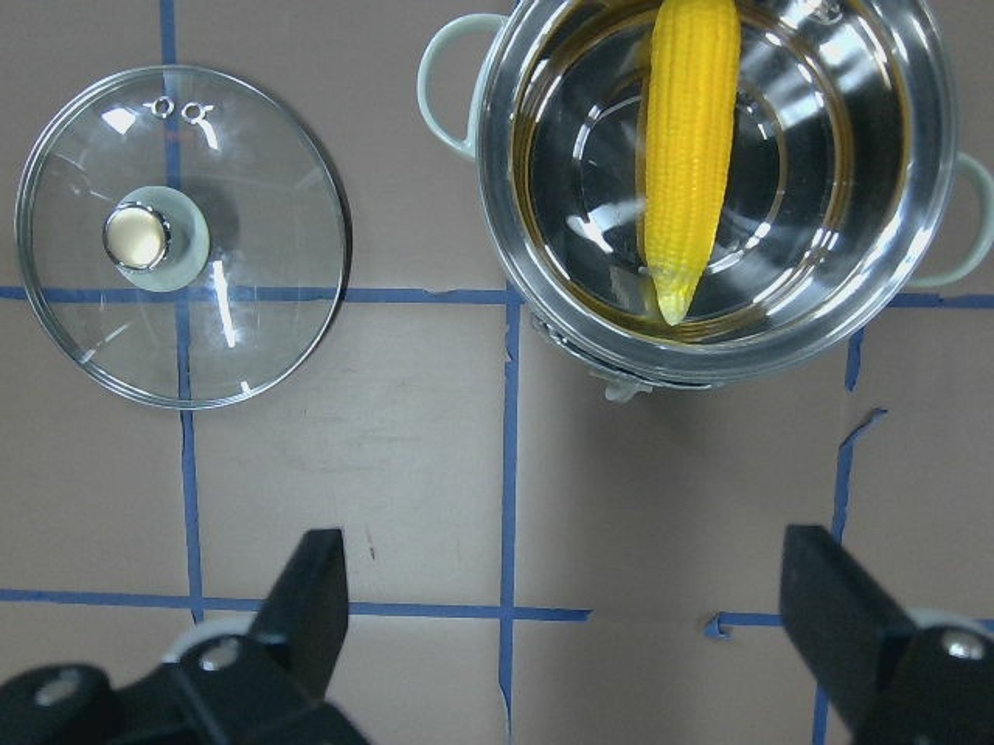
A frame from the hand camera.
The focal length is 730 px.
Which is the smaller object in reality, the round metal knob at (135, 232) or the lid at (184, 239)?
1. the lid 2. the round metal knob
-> 2. the round metal knob
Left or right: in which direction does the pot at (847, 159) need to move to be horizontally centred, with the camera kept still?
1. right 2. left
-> 2. left
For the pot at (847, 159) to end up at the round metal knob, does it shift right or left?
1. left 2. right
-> 1. left
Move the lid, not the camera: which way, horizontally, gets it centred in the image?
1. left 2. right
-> 2. right
